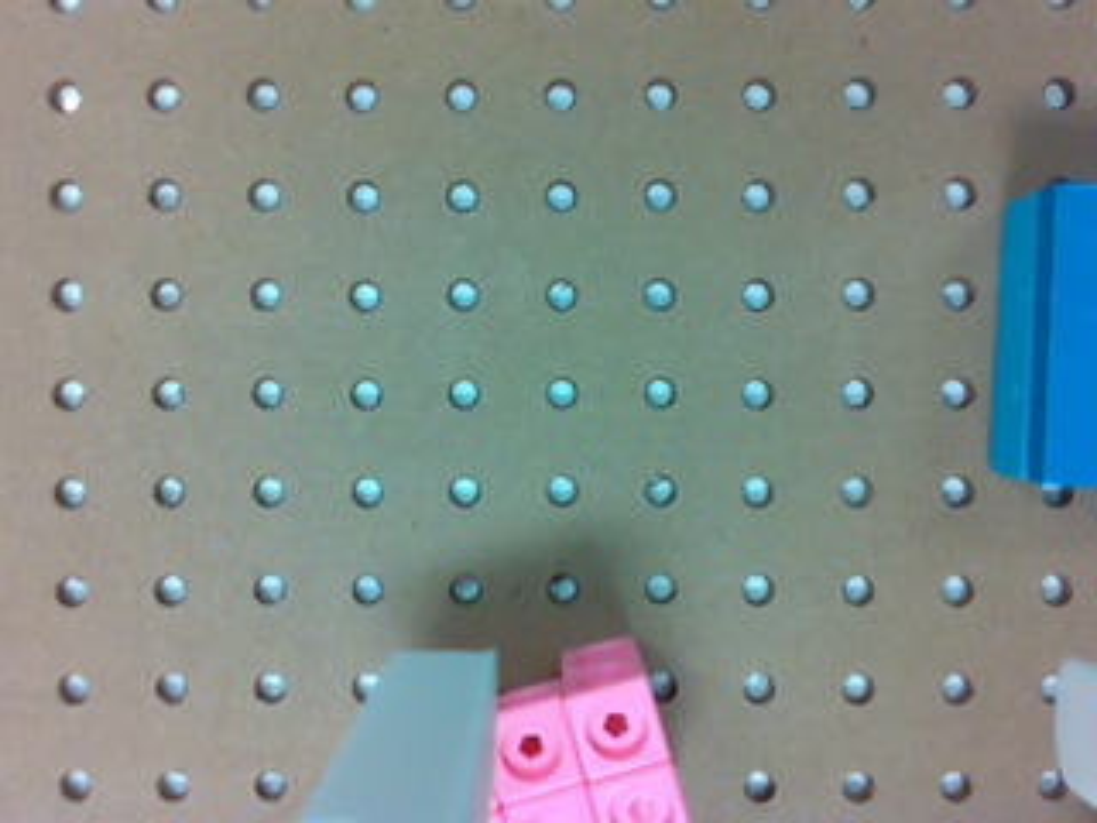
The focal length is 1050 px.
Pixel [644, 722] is 4.0 cm above the tabletop.
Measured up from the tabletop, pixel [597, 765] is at 4.0 cm.
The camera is 27.1 cm above the tabletop.
